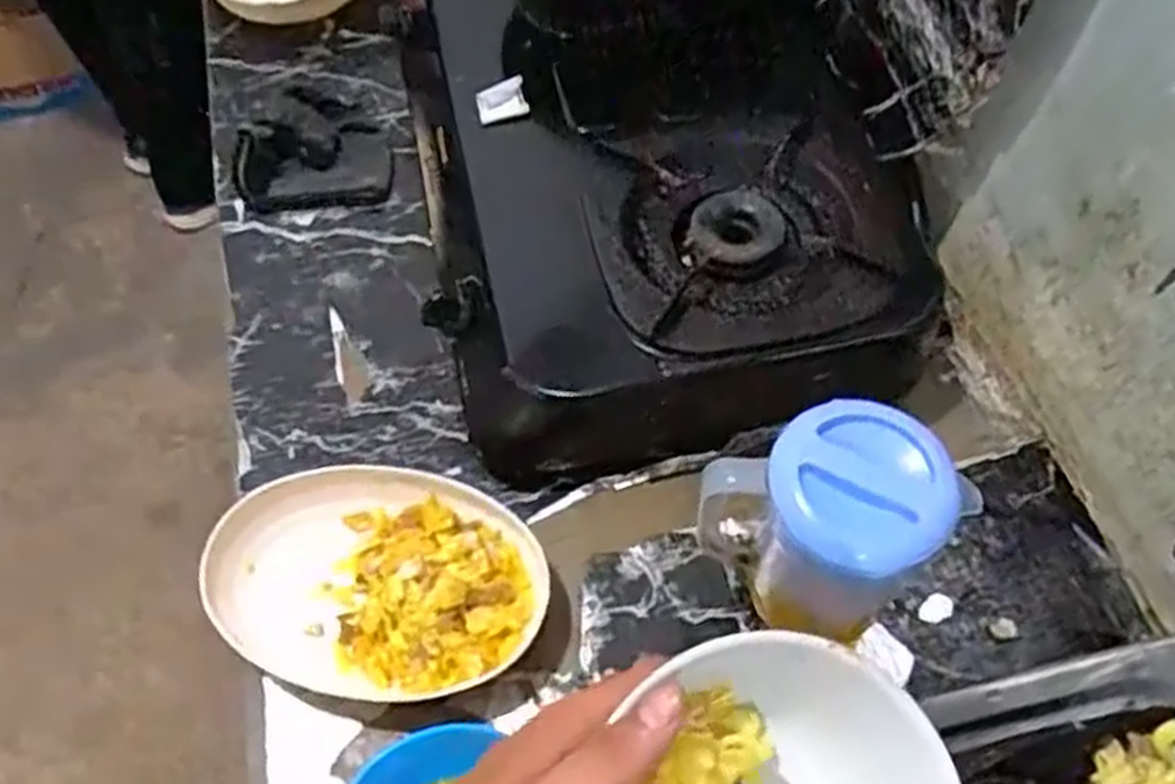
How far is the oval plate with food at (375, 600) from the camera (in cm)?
68.1
